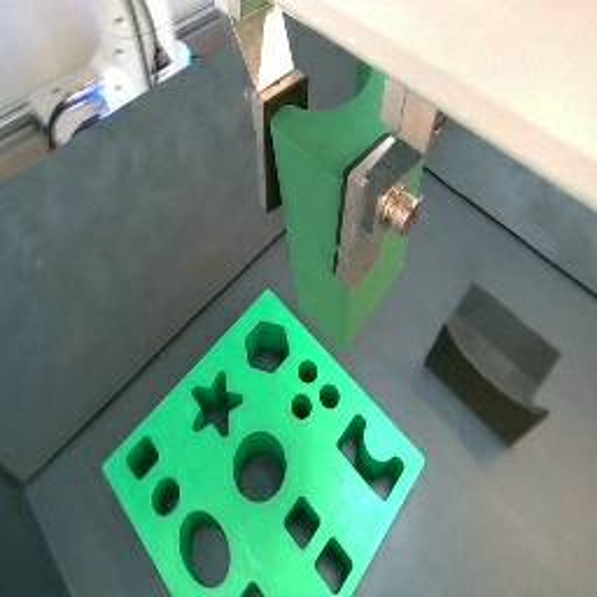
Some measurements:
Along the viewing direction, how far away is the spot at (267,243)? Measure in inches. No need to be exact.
about 21 inches
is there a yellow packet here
no
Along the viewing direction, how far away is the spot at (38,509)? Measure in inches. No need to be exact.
about 15 inches
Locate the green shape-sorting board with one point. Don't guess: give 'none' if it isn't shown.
(271,458)
